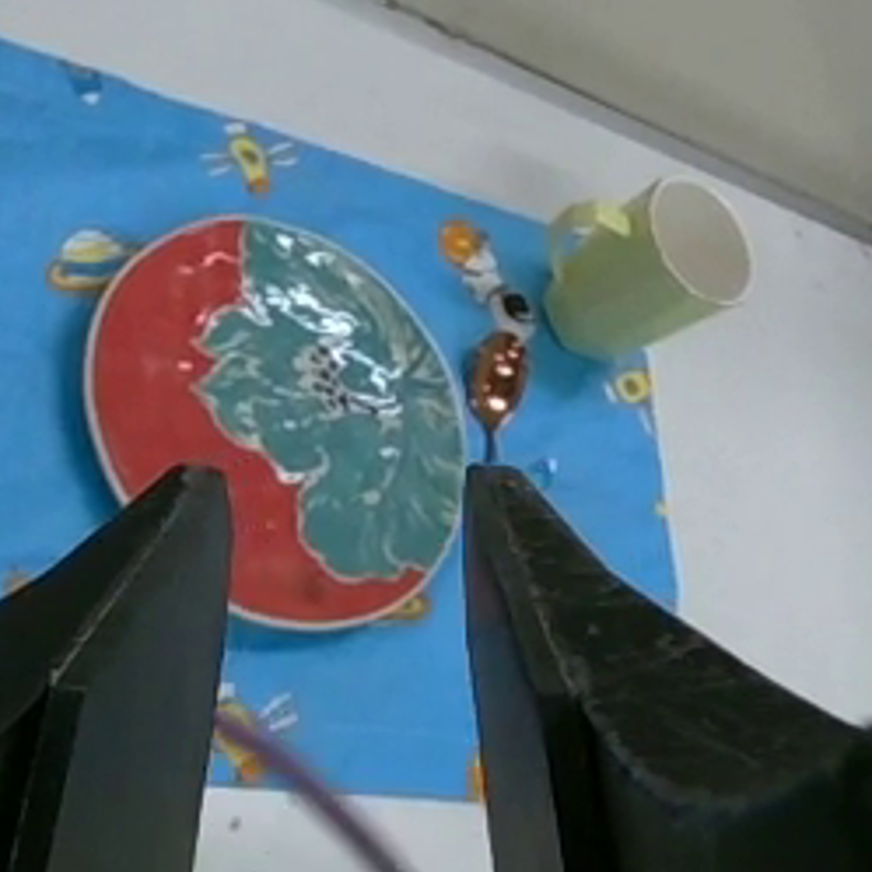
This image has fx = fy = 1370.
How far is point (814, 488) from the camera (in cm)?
92.9
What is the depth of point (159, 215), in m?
0.708
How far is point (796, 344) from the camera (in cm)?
98.4
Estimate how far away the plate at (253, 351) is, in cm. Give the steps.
Physical size ~ 21.4 cm
Edges: (127, 264), (432, 568)
Apparent size = sqrt((432 - 127)**2 + (568 - 264)**2) = 431 px
Distance = focal length * physical size / apparent size = 1370 * 21.4 / 431 = 68.0 cm
